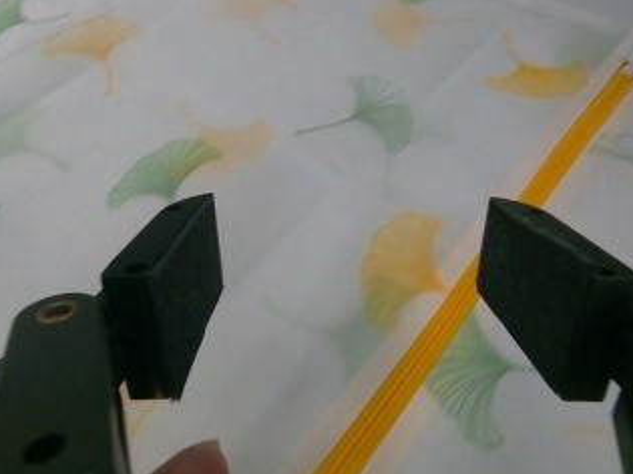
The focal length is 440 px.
**Answer this for the image: point x=366, y=350 closer to the camera than point x=549, y=153?**
Yes

**Answer this for the image: point x=79, y=225 closer to the camera than point x=87, y=376?**
No

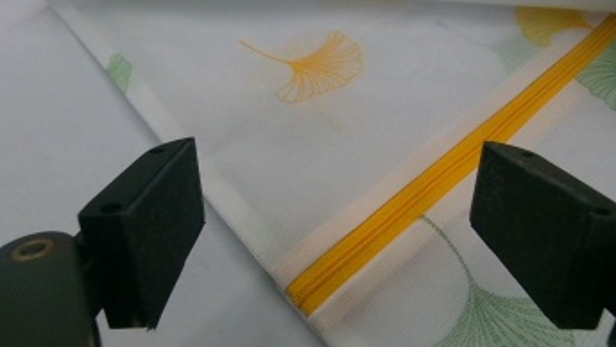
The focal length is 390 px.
**Answer this for the image: point x=307, y=272 closer to the camera than point x=124, y=72?**
Yes

**Answer this for the image: point x=224, y=161 closer to the camera than point x=221, y=8?**
Yes

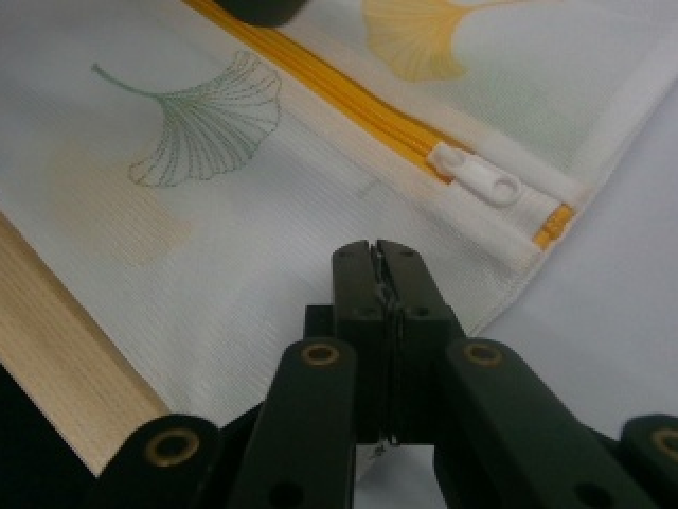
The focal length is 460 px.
**Answer this for the image: point x=414, y=387 closer to the camera than point x=151, y=134?**
Yes

**Answer this for the image: point x=619, y=401 closer to the camera than point x=649, y=96?**
Yes

